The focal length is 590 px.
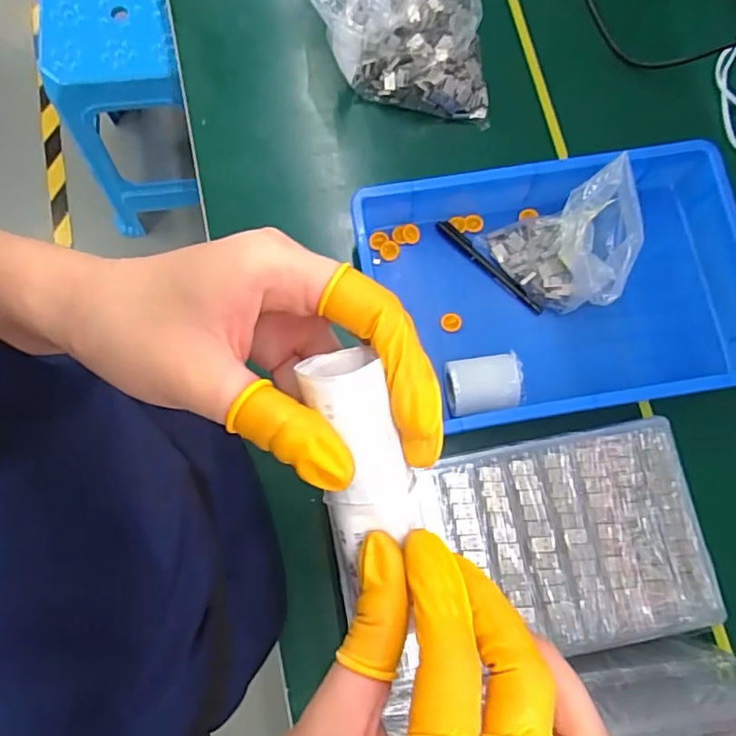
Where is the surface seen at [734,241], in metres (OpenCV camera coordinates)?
(0.359, -0.124, 0.574)

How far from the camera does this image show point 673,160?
58.3cm

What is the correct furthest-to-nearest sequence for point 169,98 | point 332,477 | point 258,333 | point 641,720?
point 169,98, point 641,720, point 258,333, point 332,477

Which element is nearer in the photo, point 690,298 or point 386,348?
point 386,348

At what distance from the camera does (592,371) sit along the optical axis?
0.584m

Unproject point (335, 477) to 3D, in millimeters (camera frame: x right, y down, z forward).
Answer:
(-10, 33, 175)

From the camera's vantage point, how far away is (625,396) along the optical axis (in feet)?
1.709

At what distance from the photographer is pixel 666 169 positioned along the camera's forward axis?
59.3cm

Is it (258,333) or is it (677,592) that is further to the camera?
(677,592)

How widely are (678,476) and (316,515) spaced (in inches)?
12.57

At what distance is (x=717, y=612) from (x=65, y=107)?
1.238m

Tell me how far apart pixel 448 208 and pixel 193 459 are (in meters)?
0.363

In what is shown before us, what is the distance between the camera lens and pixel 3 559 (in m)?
0.210

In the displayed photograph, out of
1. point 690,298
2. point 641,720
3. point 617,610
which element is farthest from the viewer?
point 690,298

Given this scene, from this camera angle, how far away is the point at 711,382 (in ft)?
1.723

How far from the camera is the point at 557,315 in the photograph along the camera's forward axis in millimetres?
588

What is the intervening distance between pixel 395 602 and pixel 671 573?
37.9 centimetres

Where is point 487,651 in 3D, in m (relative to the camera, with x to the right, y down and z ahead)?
(0.034, 0.080, 0.165)

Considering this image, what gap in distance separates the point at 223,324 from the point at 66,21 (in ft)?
3.821

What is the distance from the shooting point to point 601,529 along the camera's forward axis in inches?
18.64

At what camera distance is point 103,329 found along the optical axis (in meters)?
0.190

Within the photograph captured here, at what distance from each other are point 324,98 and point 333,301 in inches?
23.20

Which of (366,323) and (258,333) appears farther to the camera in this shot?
(258,333)
